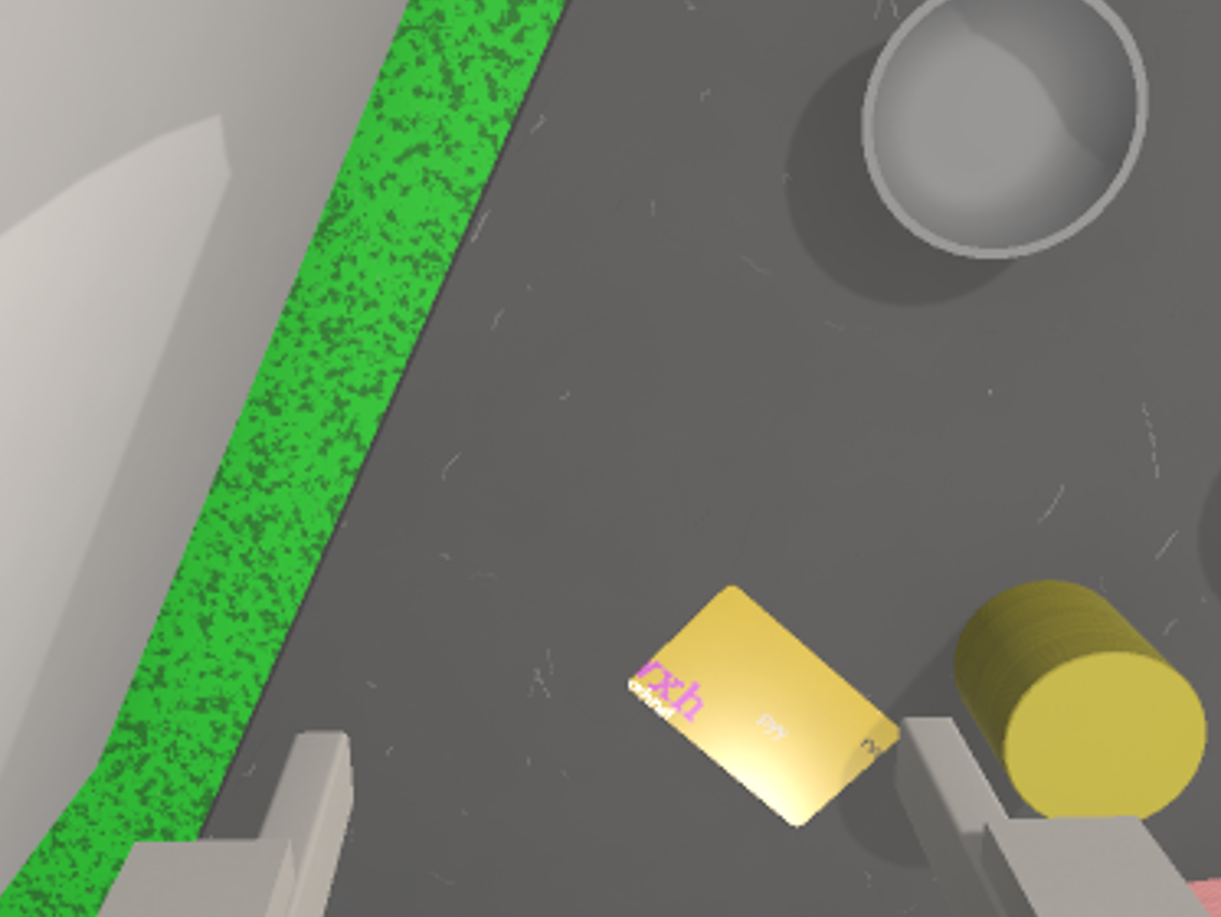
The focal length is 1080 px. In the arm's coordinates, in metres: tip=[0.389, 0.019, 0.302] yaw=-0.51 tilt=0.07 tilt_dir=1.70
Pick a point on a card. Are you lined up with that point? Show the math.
Card: pixel (764, 705)
Spot straight below the gripper: (611, 379)
Gap right in the picture: about 0.053 m
Gap up in the picture: about -0.120 m
Picture right, in the arm's axes = (cos(yaw), sin(yaw)) = (cos(-0.51), sin(-0.51)) = (0.873, -0.488)
Picture up, in the arm's axes = (-sin(yaw), cos(yaw)) = (0.488, 0.873)
Move = gap right * picture right + gap up * picture up = 0.053 * (0.873, -0.488) + (-0.120) * (0.488, 0.873) = (-0.012, -0.131) m
Goal = tip + move = (0.389, 0.019) + (-0.012, -0.131) = (0.377, -0.112) m
Distance to move = sqrt((-0.012)^2 + (-0.131)^2) = 0.132 m
Lined up (within 0.02 m)? 0.132 >= 0.02, so no
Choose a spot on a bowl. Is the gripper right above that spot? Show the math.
Bowl: pixel (1003, 112)
Spot straight below the gripper: (611, 379)
Gap right in the picture: about 0.121 m
Gap up in the picture: about 0.084 m
Picture right, in the arm's axes = (cos(yaw), sin(yaw)) = (cos(-0.51), sin(-0.51)) = (0.873, -0.488)
Picture up, in the arm's axes = (-sin(yaw), cos(yaw)) = (0.488, 0.873)
Move = gap right * picture right + gap up * picture up = 0.121 * (0.873, -0.488) + 0.084 * (0.488, 0.873) = (0.147, 0.014) m
Goal = tip + move = (0.389, 0.019) + (0.147, 0.014) = (0.536, 0.033) m
Distance to move = sqrt(0.147^2 + 0.014^2) = 0.148 m
Lined up (within 0.02 m)? 0.148 >= 0.02, so no
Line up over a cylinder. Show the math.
Cylinder: pixel (1078, 702)
Spot straight below the gripper: (611, 379)
Gap right in the picture: about 0.140 m
Gap up in the picture: about -0.089 m
Picture right, in the arm's axes = (cos(yaw), sin(yaw)) = (cos(-0.51), sin(-0.51)) = (0.873, -0.488)
Picture up, in the arm's axes = (-sin(yaw), cos(yaw)) = (0.488, 0.873)
Move = gap right * picture right + gap up * picture up = 0.140 * (0.873, -0.488) + (-0.089) * (0.488, 0.873) = (0.079, -0.146) m
Goal = tip + move = (0.389, 0.019) + (0.079, -0.146) = (0.468, -0.127) m
Distance to move = sqrt(0.079^2 + (-0.146)^2) = 0.166 m
Already lined up (within 0.02 m)? 0.166 >= 0.02, so no
